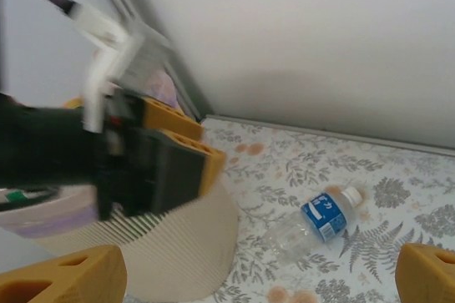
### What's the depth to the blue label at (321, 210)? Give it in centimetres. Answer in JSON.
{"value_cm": 49.3}

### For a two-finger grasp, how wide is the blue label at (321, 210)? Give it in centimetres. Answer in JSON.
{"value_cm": 6.3}

